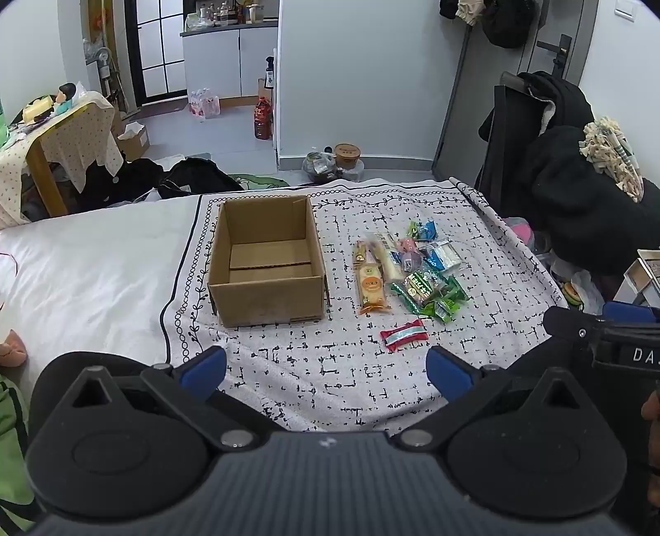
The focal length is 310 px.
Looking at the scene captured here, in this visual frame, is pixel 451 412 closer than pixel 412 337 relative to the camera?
Yes

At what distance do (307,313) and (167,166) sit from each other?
5.425 ft

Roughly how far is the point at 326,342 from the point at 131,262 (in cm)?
42.4

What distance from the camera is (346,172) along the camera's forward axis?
5.046 ft

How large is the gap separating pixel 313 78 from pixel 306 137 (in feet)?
1.107

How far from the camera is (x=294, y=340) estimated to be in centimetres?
44.2

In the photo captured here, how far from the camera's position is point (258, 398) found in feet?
1.206

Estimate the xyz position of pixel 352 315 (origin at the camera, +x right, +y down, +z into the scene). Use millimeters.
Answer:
(37, 64, 479)

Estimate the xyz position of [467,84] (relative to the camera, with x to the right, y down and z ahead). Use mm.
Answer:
(730, -995, 1256)

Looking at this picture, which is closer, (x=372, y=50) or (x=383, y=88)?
(x=372, y=50)

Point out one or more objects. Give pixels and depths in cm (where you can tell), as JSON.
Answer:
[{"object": "black-and-white patterned cloth", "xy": [330, 371], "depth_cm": 41.2}, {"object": "red-and-teal packet", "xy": [403, 334], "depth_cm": 44.2}, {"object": "white bed", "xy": [83, 268], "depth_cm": 50.8}, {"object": "draped side table", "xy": [62, 136]}, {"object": "orange biscuit pack", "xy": [371, 289], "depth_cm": 49.3}, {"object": "empty open cardboard box", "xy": [266, 264], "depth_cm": 54.1}]

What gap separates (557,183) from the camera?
498mm

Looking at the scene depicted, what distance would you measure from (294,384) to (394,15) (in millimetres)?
1591

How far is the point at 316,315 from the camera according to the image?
0.450 meters

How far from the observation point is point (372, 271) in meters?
0.520

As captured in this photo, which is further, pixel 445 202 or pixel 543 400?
pixel 445 202

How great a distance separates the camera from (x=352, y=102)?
4.657ft

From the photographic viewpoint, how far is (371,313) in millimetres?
483
